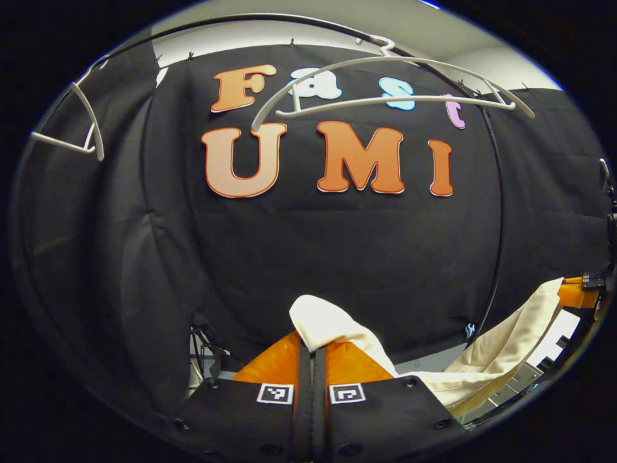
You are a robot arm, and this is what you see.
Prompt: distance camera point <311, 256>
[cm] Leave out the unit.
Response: 73.1

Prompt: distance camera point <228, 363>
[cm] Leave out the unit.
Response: 82.9

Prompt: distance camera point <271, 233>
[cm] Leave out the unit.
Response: 69.3

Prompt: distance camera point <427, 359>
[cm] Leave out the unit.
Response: 86.3

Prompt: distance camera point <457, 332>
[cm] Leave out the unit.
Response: 88.8

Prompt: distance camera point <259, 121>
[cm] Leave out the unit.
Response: 22.4

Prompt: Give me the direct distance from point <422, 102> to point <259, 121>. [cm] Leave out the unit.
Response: 86.4

